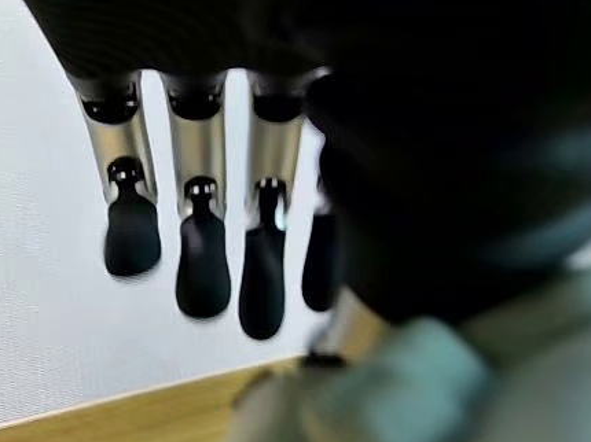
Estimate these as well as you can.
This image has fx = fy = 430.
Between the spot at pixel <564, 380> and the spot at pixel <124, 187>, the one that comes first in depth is the spot at pixel <564, 380>.
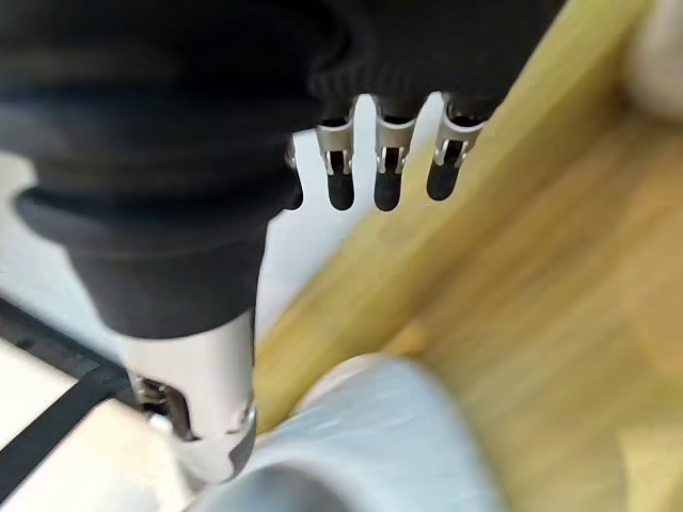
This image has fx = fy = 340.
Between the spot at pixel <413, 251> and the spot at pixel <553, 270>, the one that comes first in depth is the spot at pixel <553, 270>.
